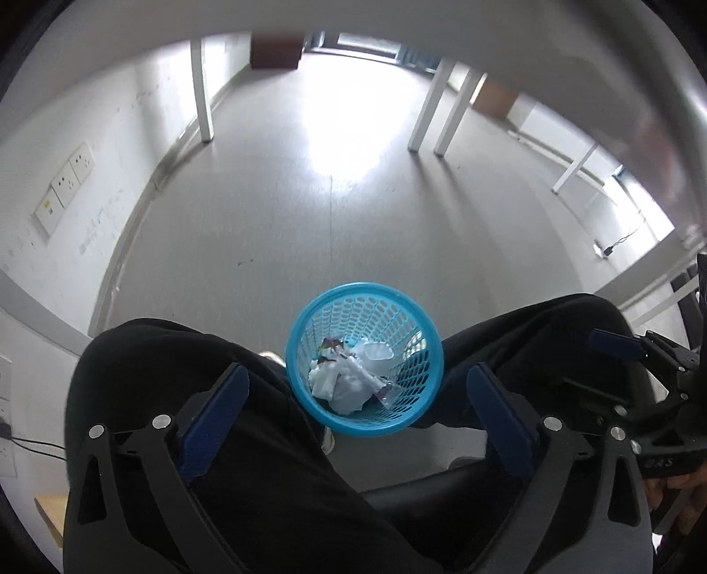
Guess how far pixel (209, 440) is from the lens.
A) 0.073 m
B) 0.045 m
Answer:
A) 0.073 m
What is the distance between the camera and pixel (458, 77)?
A) 4.193 m
B) 2.031 m
C) 0.984 m
Answer:
B) 2.031 m
Which one is less deep in the scene, pixel (488, 322) or pixel (387, 127)?
A) pixel (488, 322)
B) pixel (387, 127)
Answer:
A) pixel (488, 322)
Is pixel (450, 457) nearer than 0.89 m to the camera or not?
A) Yes
B) No
Answer:
A) Yes
Distance of pixel (355, 416) from the lens?
A) 1.198 m
B) 5.728 m
C) 0.548 m
D) 2.620 m
Answer:
C) 0.548 m
If I drew a straight line from pixel (488, 322) to pixel (209, 440), how long would it be?
A) 0.101 m
B) 0.838 m
C) 0.414 m
D) 0.204 m
Answer:
C) 0.414 m
What's the camera depth reading for pixel (202, 232)?
A) 0.427 m
B) 0.764 m
Answer:
B) 0.764 m
